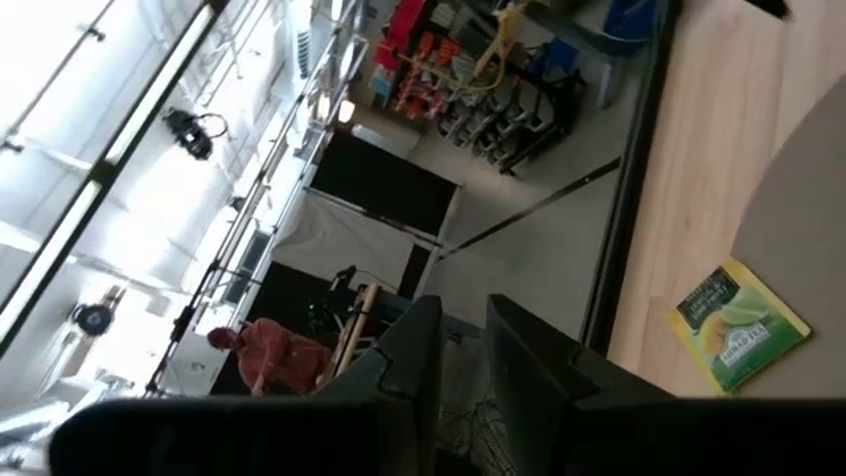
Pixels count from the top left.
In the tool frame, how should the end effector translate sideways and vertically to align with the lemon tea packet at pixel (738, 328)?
right: 18.7 centimeters, then down: 8.8 centimeters
